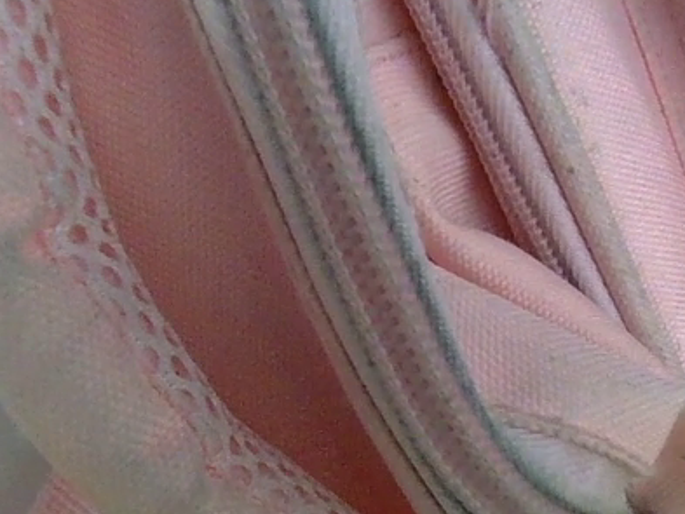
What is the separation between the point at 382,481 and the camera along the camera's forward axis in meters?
0.096

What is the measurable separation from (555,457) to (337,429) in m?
0.030

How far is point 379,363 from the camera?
8.4cm

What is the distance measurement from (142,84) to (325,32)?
0.085 ft

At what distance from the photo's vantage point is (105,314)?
0.250ft

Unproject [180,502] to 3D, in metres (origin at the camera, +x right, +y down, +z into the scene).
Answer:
(-0.018, 0.027, 0.075)

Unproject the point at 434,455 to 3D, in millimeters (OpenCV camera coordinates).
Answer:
(12, 25, 85)

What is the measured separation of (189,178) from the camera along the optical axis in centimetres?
9.0

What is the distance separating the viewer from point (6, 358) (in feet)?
0.241

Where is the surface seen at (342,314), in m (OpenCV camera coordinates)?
(0.000, 0.007, 0.085)

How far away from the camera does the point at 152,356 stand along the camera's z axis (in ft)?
0.255

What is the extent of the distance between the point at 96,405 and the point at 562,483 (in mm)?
56

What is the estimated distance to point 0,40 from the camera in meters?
0.075

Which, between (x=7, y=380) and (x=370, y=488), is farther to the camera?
(x=370, y=488)

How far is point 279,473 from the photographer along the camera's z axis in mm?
83

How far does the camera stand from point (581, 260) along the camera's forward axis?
10.3 centimetres

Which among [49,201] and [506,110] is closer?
[49,201]

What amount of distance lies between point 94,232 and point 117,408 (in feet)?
0.064

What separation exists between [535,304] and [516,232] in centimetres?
1.5
